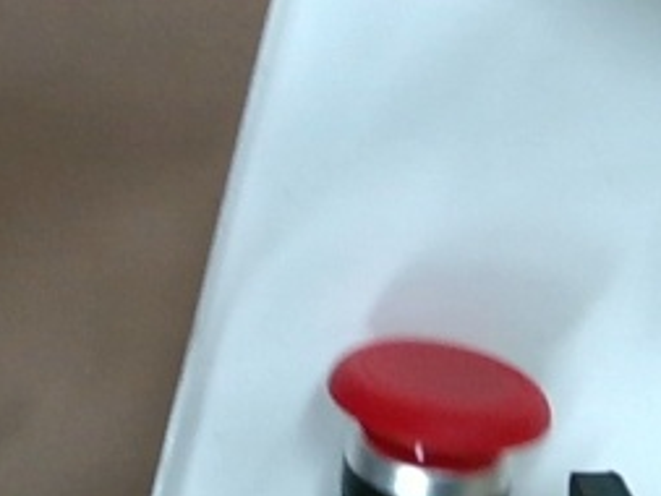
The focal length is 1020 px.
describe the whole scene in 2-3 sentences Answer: A red, mushroom-shaped push button with a metallic collar is at the bottom of the view, against a smooth white surface. A blurry brown area fills the left side, and a small part of something dark shows at the bottom right edge.
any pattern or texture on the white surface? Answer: Smooth and plain, no pattern
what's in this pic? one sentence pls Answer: A red mushroom-style push button with a silver collar sits in front of a white surface, with a brown area on the left.
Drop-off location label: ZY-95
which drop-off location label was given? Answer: The drop-off location label is ZY-95.
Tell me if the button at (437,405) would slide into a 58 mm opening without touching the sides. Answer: yep
